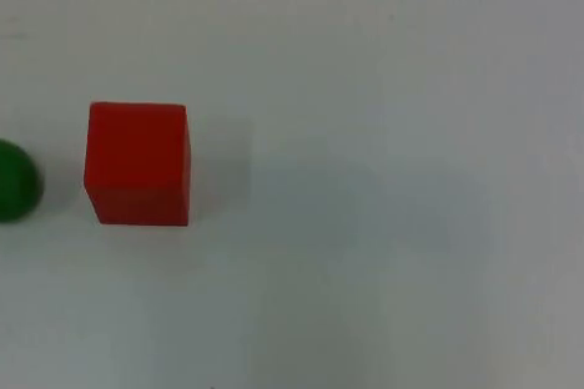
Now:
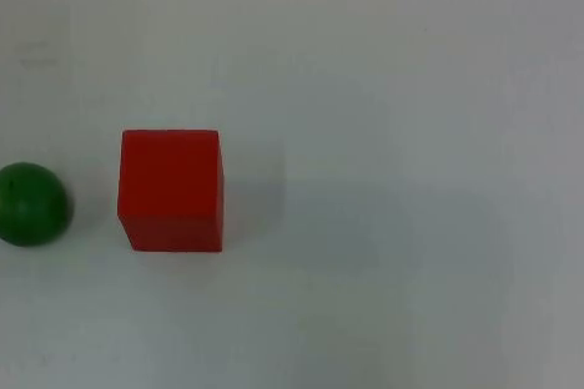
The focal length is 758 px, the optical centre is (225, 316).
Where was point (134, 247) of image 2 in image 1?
[101, 220]
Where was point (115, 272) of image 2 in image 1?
[85, 247]
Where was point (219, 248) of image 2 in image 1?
[186, 222]
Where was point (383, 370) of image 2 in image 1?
[348, 340]
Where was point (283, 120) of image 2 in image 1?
[250, 97]
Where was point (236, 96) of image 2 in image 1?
[203, 74]
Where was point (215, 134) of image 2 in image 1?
[182, 108]
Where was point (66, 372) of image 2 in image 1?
[37, 345]
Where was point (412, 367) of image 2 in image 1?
[376, 336]
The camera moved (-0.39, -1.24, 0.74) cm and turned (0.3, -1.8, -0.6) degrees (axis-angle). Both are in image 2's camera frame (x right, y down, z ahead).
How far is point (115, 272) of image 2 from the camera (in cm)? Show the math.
Match in image 1: (85, 247)
Lens distortion: small
Without the rotation = (85, 247) rotated by (-0.3, 1.8, 0.6) degrees = (110, 250)
Disparity in y = 250 - 272 = -22 px
Pixels from centre = 250 - 316 = -66 px
Depth = (focal length * move down - pixels from centre * move ahead) / disparity = (758 * (-1.24) - (-66) * 0.74) / (-22) = (-939.92 - (-48.84)) / (-22) = -891.08 / (-22) = 40.5 cm
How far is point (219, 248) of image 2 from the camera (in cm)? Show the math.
Match in image 1: (186, 222)
Lens distortion: small
Without the rotation = (186, 222) rotated by (-0.3, 1.8, 0.6) degrees = (211, 226)
Disparity in y = 226 - 248 = -22 px
Pixels from centre = 226 - 316 = -90 px
Depth = (focal length * move down - pixels from centre * move ahead) / disparity = (758 * (-1.24) - (-90) * 0.74) / (-22) = (-939.92 - (-66.6)) / (-22) = -873.32 / (-22) = 39.7 cm
